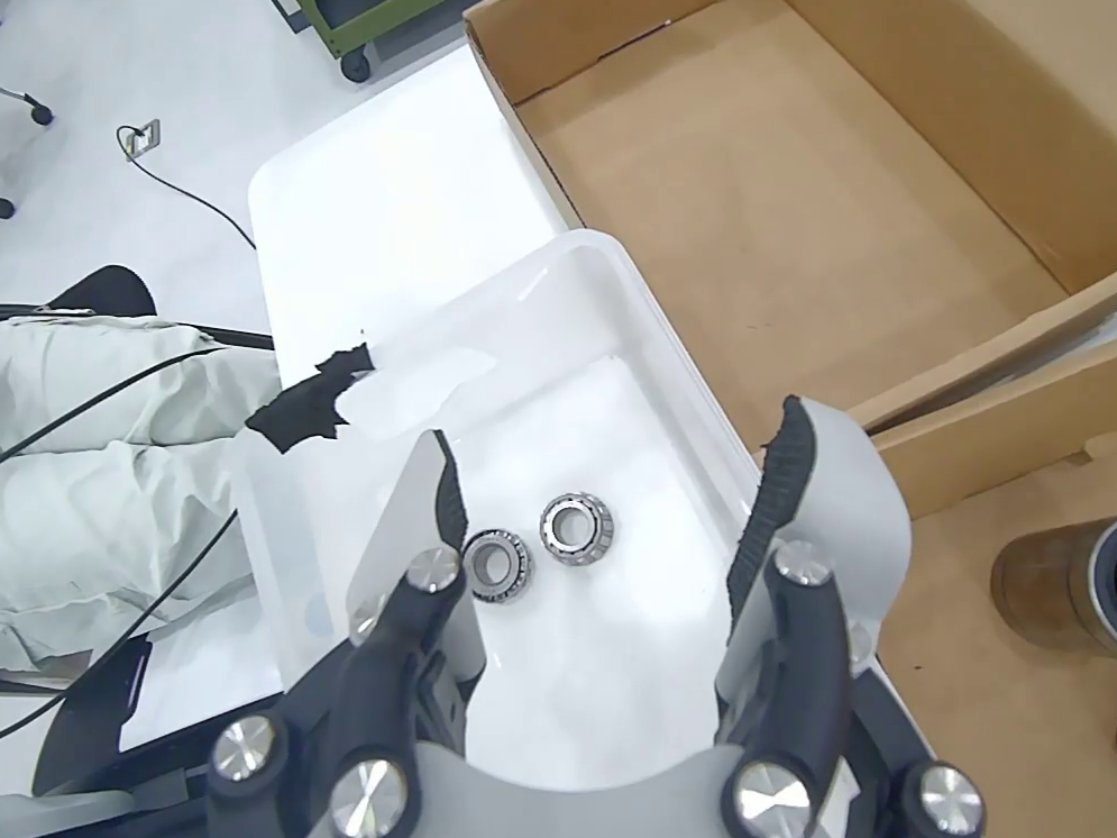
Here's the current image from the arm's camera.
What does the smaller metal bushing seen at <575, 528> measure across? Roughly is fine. In reality, the smaller metal bushing seen at <575, 528> is 0.04 metres wide.
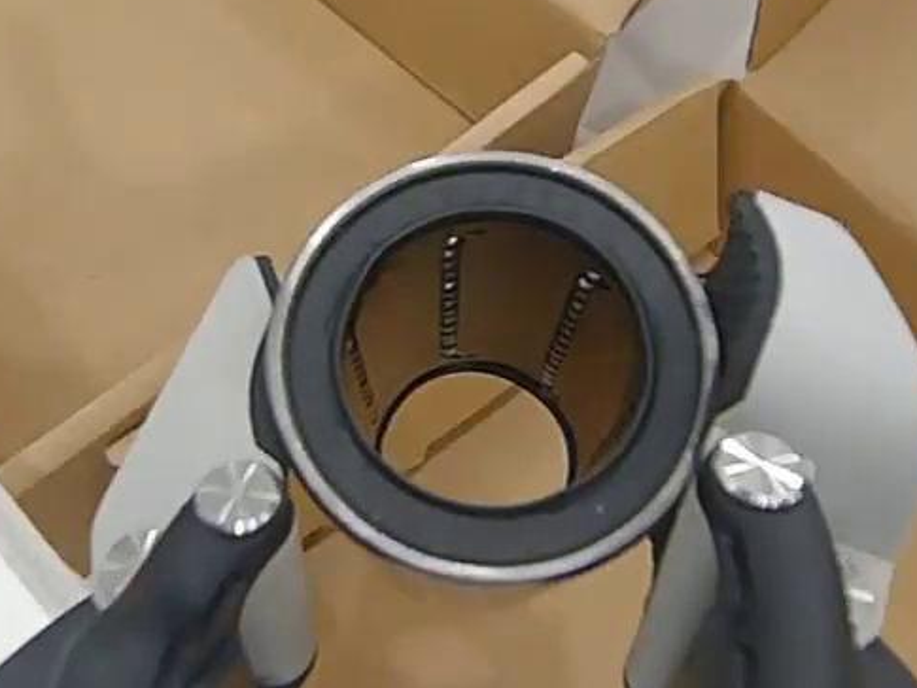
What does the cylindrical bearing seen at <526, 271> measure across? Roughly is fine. In reality, the cylindrical bearing seen at <526, 271> is 0.05 metres wide.
